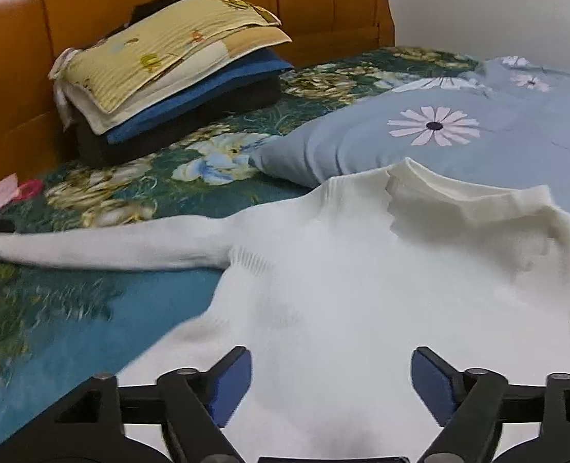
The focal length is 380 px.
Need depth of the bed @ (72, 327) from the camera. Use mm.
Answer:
~311 mm
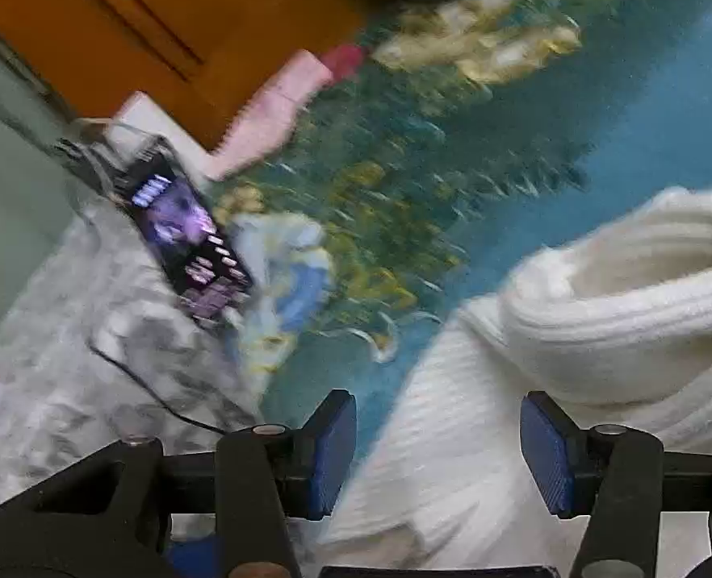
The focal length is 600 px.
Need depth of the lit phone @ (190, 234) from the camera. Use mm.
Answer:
~509 mm
